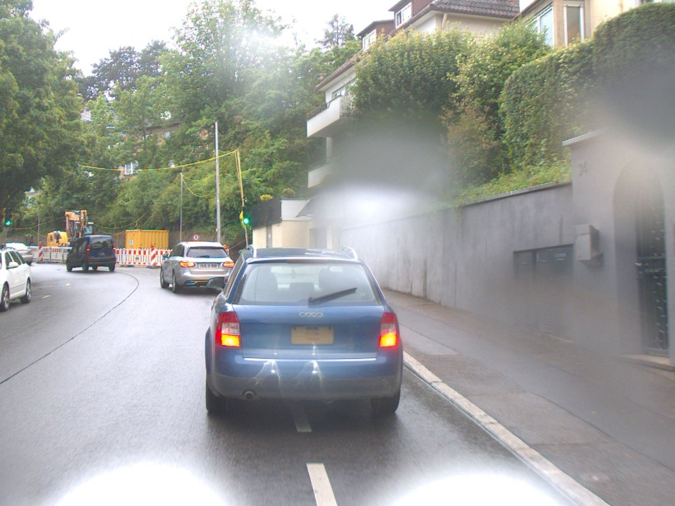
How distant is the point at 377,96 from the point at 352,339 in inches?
646

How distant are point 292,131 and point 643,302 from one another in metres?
44.0

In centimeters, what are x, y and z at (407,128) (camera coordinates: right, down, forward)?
(195, -330, 2180)

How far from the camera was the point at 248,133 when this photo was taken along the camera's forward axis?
52.7m

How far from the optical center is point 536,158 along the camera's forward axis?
14.4m

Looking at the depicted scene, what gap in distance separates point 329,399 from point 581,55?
343 inches

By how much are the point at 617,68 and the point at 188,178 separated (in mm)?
46056

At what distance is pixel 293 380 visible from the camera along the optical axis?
5.91 meters

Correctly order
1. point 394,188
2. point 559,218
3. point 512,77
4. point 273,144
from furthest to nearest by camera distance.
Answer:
point 273,144
point 394,188
point 512,77
point 559,218

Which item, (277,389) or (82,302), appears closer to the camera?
(277,389)

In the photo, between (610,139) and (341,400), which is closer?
(341,400)

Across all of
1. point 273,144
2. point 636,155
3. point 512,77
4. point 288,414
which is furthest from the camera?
point 273,144

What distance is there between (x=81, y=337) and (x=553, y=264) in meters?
7.14

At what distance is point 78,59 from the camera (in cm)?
3279

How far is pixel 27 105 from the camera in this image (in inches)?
837

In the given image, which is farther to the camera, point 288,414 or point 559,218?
point 559,218

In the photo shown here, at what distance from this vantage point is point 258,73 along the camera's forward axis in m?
54.5

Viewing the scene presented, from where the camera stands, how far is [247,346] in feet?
19.5

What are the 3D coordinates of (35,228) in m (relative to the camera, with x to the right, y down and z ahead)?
(-29.13, -2.26, 73.81)

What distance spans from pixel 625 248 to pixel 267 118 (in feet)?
146

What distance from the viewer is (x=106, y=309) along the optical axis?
16700 millimetres

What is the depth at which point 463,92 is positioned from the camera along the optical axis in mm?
18411

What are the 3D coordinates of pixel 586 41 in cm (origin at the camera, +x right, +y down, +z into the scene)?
(401, -326, 1274)
